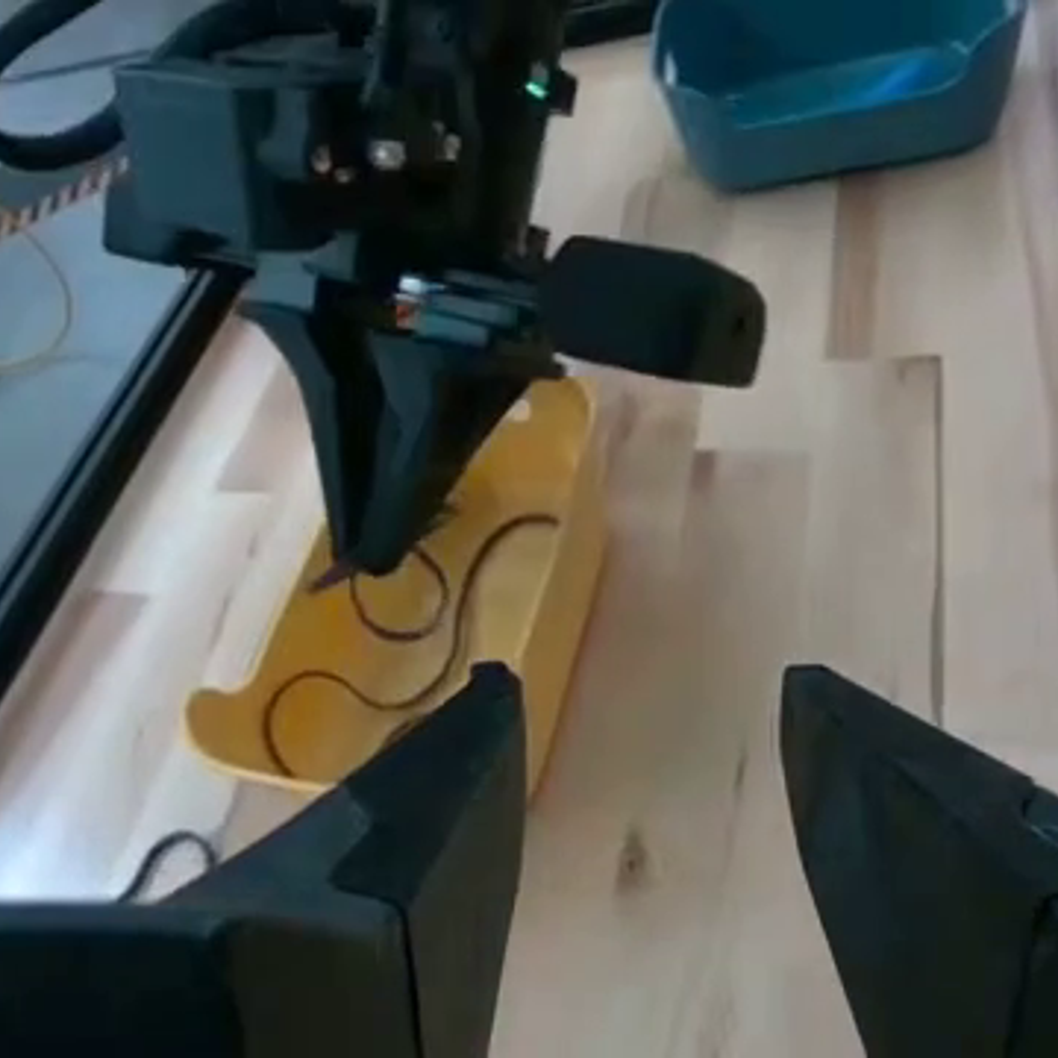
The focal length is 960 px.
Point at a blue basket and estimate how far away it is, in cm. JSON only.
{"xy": [786, 63], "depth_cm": 47.0}
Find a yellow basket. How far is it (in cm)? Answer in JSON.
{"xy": [533, 474], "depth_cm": 35.8}
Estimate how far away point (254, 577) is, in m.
0.386
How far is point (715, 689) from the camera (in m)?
0.297
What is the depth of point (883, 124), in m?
0.399
